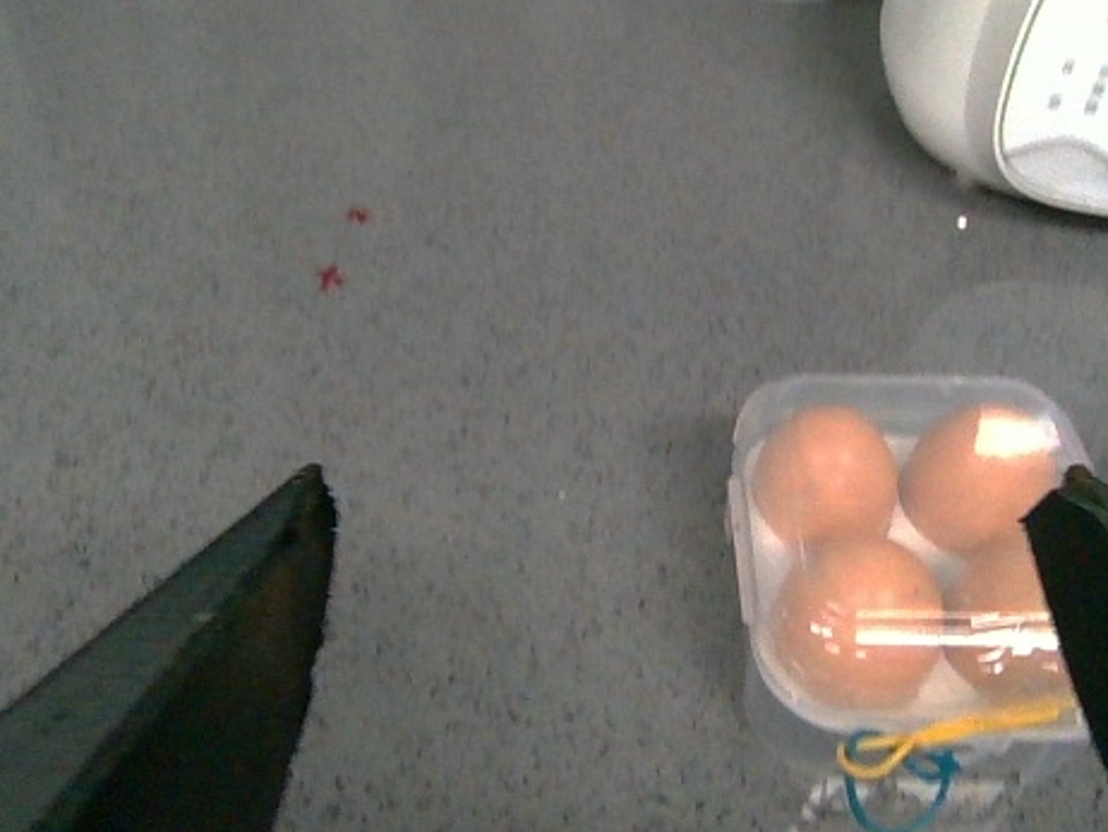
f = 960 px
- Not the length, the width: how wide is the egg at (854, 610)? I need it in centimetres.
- 4.0cm
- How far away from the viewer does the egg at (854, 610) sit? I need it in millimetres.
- 233mm
